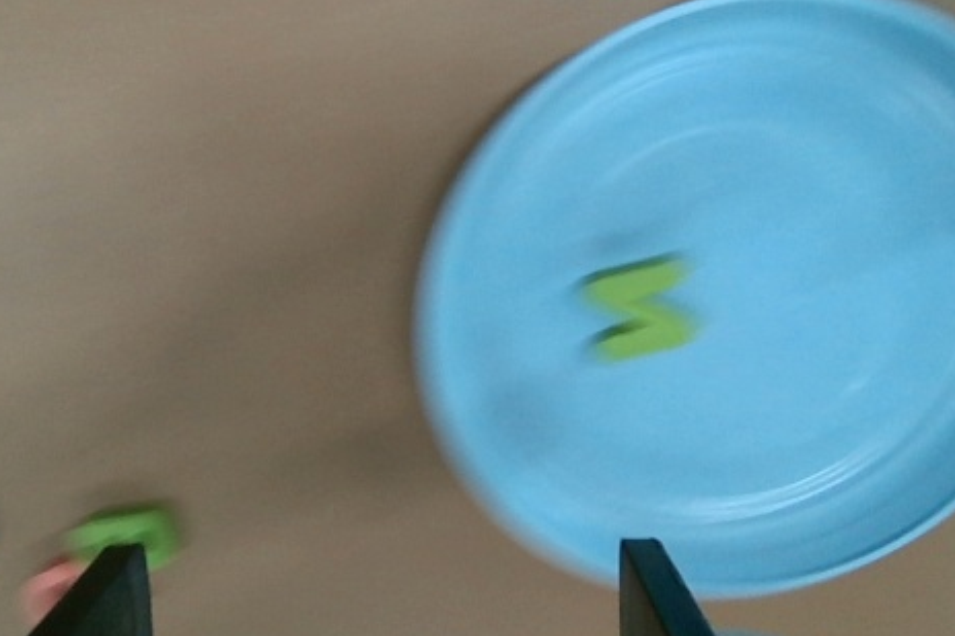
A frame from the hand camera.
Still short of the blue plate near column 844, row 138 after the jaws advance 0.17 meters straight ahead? nope
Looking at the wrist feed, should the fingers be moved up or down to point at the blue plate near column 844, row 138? Move up in the image.
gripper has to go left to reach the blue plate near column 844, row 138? nope
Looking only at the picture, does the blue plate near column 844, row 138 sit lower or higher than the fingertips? The blue plate near column 844, row 138 is higher in the picture.
